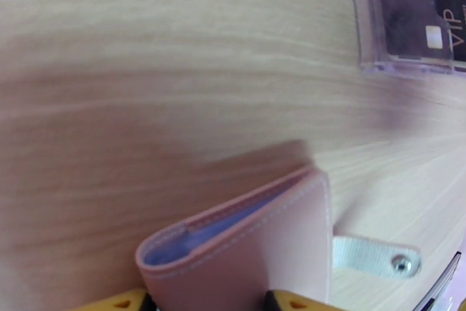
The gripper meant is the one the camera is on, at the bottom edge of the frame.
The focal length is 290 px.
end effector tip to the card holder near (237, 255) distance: 23 millimetres
